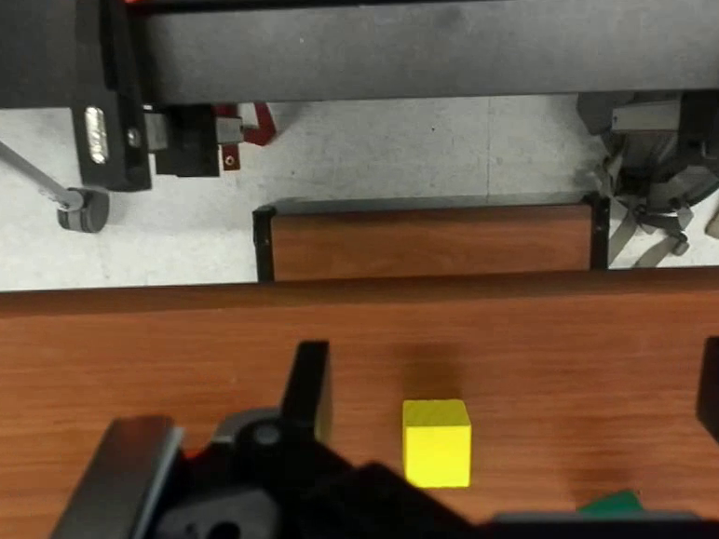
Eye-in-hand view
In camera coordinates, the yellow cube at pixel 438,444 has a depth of 300 mm.
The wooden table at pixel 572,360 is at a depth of 321 mm.
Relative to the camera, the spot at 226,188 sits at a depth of 1122 mm.
